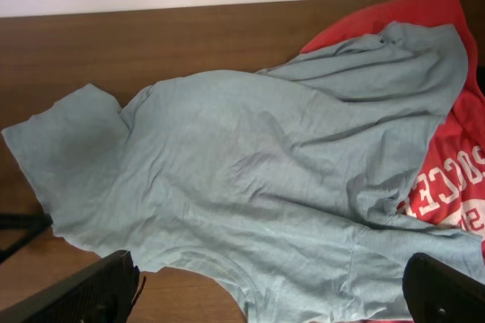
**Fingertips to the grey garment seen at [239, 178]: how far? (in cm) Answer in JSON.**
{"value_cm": 34.9}

